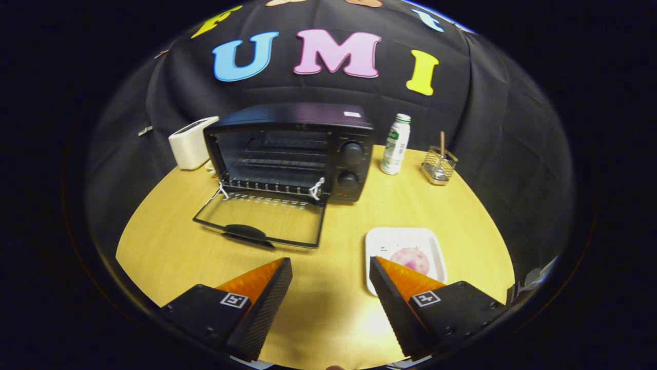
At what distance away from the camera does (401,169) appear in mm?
522

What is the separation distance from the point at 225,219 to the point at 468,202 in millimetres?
639

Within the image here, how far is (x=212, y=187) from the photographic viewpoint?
0.383 m

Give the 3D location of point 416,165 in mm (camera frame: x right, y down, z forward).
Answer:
(313, -114, 565)

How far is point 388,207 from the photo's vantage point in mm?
364

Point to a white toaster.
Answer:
(191, 143)

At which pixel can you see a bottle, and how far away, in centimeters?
[396, 145], 42.7 centimeters

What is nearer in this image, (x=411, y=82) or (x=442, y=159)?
(x=442, y=159)

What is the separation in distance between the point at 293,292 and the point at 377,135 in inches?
31.00

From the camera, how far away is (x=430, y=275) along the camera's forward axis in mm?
227

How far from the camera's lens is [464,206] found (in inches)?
14.41

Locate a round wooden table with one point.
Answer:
[169, 247]

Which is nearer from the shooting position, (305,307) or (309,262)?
(305,307)

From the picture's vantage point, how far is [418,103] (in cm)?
63.4

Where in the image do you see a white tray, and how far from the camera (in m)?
(382, 244), 0.283 m

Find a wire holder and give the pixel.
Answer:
[438,166]

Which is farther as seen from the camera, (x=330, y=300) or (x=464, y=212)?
(x=464, y=212)

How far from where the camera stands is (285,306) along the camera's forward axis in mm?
179

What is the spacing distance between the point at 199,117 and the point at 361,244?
92.0 cm

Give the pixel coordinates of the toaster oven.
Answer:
(308, 149)

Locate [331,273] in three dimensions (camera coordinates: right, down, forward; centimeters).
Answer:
(-0.2, 14.5, 23.3)

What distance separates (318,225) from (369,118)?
630mm

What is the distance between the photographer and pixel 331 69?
514 millimetres
